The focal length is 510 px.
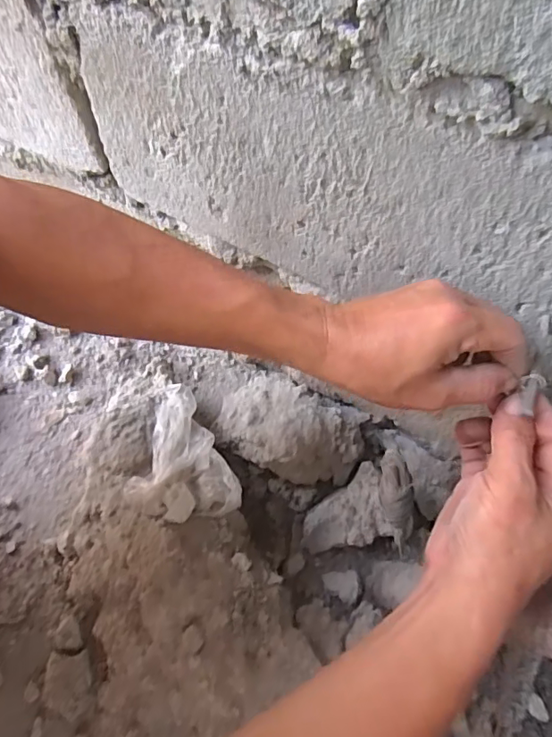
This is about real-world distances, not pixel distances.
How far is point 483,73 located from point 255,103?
0.127m

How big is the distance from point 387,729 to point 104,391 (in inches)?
18.99

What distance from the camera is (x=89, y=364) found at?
2.118 feet

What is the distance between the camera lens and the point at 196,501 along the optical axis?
1.723 ft

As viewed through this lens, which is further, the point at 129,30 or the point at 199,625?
the point at 199,625

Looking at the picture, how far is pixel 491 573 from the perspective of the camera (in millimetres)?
292

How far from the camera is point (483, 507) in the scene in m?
0.302

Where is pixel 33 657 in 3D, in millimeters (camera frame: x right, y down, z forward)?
(-239, 277, 531)

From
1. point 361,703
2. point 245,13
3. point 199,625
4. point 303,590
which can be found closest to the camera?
point 245,13

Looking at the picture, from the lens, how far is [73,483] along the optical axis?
591mm

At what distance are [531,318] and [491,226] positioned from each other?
3.43 inches

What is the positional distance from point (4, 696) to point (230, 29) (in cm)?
60.8

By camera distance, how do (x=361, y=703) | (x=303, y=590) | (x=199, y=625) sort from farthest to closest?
(x=303, y=590), (x=199, y=625), (x=361, y=703)

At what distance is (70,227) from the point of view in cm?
27.8

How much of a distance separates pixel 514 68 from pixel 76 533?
0.549 meters

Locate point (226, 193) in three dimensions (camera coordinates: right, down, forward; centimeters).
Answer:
(-3.8, -13.6, 37.4)

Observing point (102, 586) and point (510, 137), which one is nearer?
point (510, 137)

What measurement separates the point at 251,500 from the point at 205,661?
0.517 feet

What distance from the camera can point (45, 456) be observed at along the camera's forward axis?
1.969ft

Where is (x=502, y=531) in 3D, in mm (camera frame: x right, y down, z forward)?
(123, 86, 296)

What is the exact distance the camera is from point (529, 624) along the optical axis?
346mm

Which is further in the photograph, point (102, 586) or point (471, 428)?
point (102, 586)

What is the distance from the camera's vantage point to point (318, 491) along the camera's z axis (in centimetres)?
59.7
